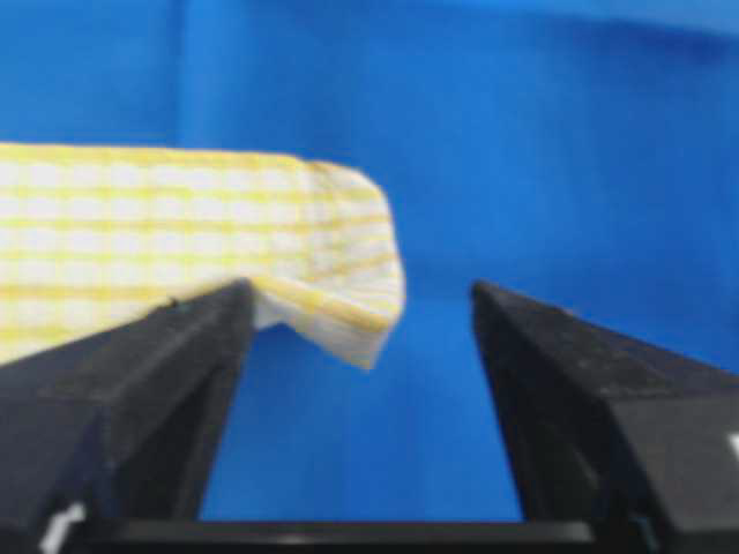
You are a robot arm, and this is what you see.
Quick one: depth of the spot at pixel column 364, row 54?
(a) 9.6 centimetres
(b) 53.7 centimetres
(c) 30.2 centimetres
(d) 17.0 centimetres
c
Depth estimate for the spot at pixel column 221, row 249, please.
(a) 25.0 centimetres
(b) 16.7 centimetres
a
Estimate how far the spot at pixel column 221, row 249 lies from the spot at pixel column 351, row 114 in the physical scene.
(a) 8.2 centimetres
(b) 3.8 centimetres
a
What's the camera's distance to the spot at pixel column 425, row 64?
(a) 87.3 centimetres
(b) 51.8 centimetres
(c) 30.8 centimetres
c
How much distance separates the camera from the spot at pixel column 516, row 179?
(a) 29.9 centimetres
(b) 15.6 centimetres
a
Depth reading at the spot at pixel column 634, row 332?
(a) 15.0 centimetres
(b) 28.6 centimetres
b
